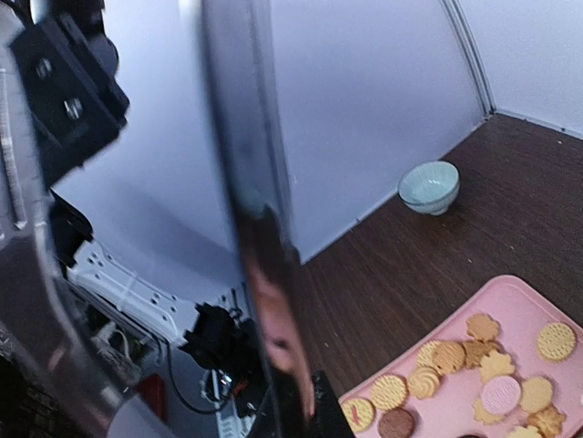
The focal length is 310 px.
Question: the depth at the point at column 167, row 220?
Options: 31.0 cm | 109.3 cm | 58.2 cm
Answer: 58.2 cm

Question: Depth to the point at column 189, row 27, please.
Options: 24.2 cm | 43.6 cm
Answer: 43.6 cm

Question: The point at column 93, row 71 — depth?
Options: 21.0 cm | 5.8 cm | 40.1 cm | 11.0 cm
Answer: 11.0 cm

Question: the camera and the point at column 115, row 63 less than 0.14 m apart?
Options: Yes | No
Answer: No

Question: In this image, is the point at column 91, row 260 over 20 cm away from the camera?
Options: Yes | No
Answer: Yes

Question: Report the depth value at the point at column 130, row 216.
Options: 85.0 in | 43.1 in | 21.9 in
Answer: 21.9 in

